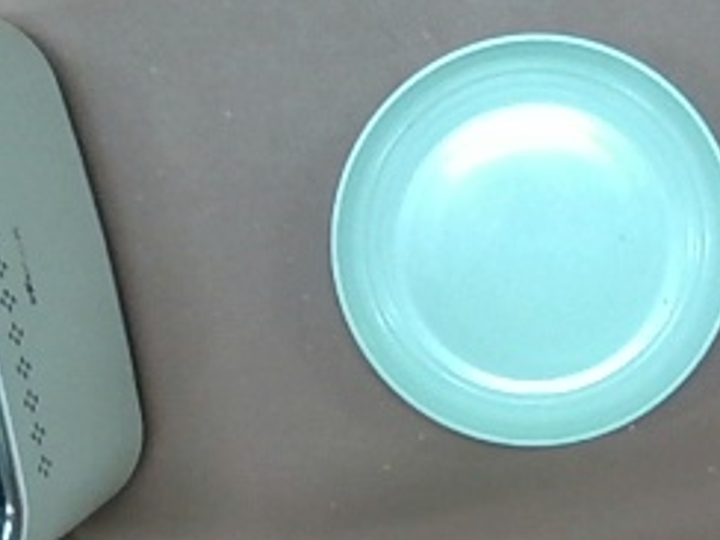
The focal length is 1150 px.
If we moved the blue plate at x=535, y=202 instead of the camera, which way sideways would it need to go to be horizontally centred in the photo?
left
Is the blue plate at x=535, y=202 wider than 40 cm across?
no
